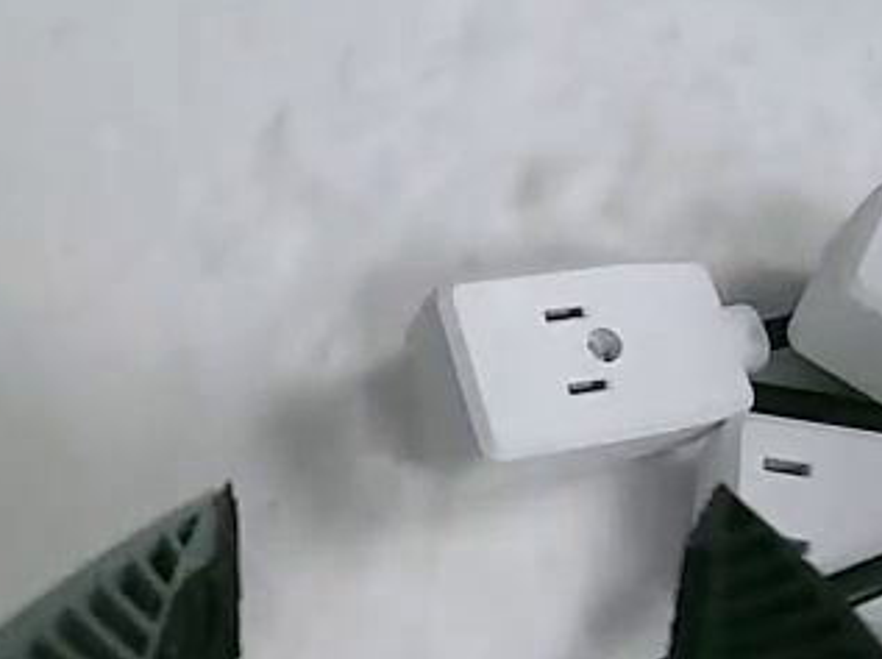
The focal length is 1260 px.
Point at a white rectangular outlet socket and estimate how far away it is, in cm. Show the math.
Position in the image: (619, 360)
Endpoints: (417, 383), (738, 347)
Span in the image = sqrt((738 - 417)^2 + (383 - 347)^2) = 323 px
Actual span: about 4.5 cm
Distance = focal length * actual span / span in the image = 1260 * 4.5 / 323 = 17.6 cm
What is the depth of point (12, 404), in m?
0.20
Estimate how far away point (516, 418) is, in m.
0.16
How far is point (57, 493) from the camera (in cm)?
19.1
